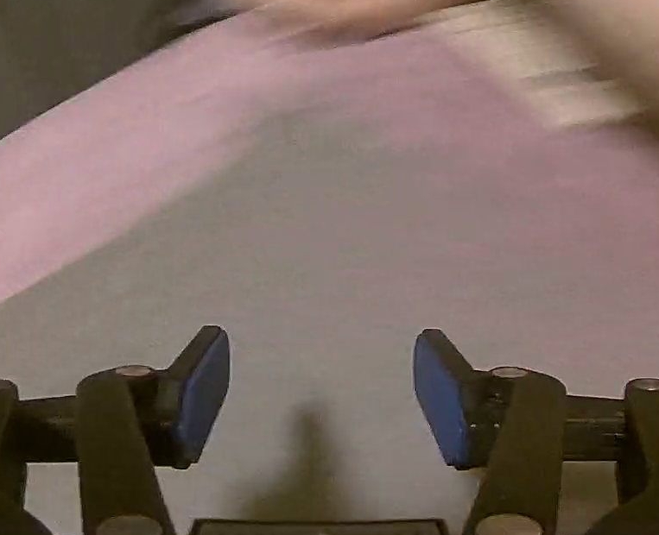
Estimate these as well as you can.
Point (229, 114) is at a depth of 41.0 cm.
In terms of distance to the camera, between point (352, 38) and point (496, 201) the larger belongs to point (352, 38).
In the real scene, point (352, 38) and point (472, 6) are separated by 9.9 cm, point to point.
Point (496, 201) and point (124, 263) are 18.6 cm apart.
